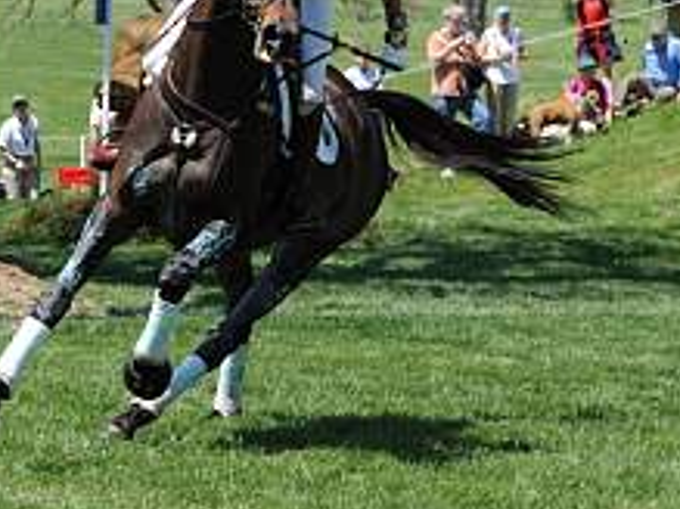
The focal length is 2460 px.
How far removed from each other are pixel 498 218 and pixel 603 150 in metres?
5.31

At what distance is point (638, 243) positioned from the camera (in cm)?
2301

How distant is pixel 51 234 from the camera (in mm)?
22196

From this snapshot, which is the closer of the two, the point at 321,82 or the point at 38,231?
the point at 321,82

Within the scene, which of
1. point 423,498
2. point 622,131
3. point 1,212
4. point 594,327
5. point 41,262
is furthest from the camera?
point 622,131

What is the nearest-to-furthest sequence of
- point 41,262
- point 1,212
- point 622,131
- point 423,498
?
1. point 423,498
2. point 41,262
3. point 1,212
4. point 622,131

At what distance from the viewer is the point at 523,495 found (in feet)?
31.5

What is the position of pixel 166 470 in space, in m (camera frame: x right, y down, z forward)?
(-0.68, 0.85, 9.78)

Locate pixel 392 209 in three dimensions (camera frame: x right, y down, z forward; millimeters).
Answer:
(564, -481, 26240)

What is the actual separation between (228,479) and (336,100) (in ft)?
7.49

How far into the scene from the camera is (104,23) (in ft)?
73.5

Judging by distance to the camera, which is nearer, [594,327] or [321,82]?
[321,82]

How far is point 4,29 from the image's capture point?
71391 mm

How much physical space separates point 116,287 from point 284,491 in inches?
359

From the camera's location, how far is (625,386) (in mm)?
13117

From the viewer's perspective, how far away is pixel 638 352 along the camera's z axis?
14.9 meters

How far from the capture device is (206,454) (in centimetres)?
1022

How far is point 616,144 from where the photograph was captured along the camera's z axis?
3008 centimetres

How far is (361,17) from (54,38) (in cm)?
3138

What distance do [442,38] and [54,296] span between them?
1921cm

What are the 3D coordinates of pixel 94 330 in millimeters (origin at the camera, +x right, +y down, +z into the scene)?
(-1504, 465, 15196)

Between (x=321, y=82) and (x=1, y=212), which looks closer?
(x=321, y=82)

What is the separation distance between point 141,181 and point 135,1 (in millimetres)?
62845
